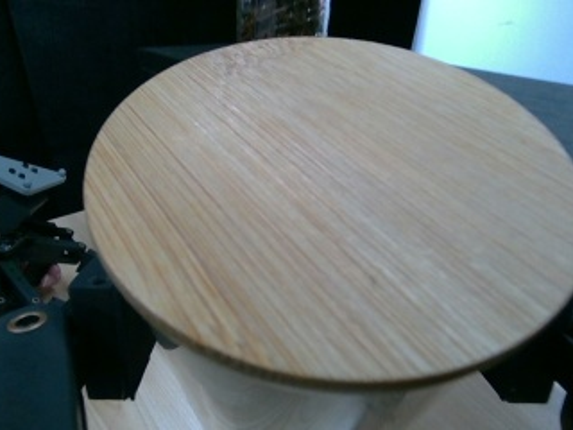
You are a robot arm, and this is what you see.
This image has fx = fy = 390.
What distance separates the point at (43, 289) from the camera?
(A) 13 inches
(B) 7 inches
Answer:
A
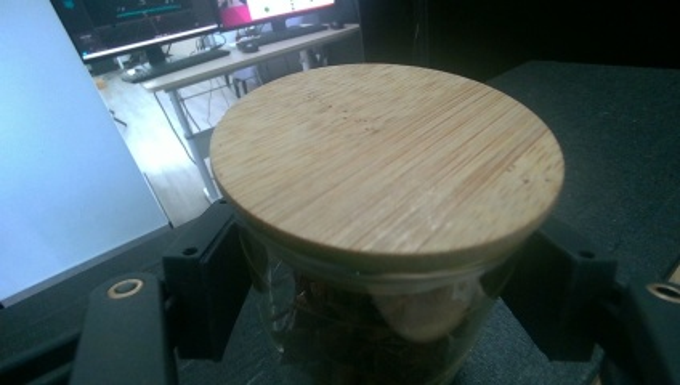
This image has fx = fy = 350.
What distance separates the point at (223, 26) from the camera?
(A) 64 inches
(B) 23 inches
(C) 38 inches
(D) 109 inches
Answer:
A
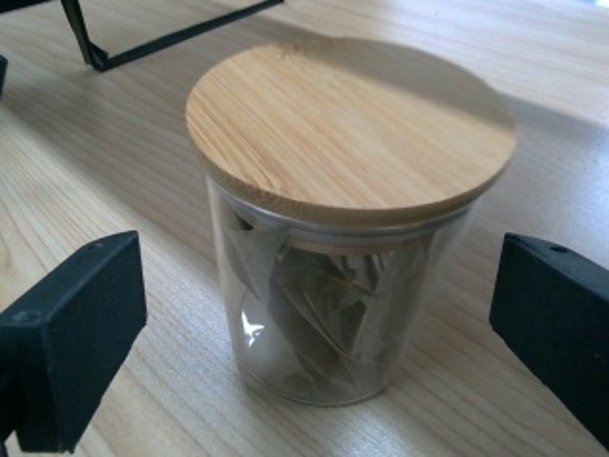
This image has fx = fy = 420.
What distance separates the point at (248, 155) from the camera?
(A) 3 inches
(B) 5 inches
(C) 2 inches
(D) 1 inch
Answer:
A
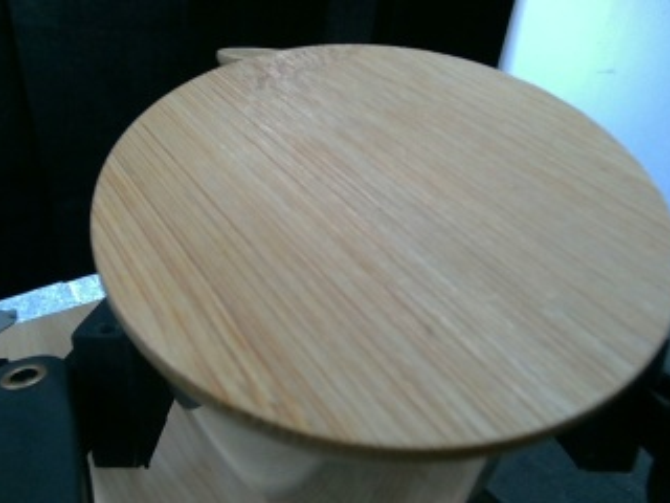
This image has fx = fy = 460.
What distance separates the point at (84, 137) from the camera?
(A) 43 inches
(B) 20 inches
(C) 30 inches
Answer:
A
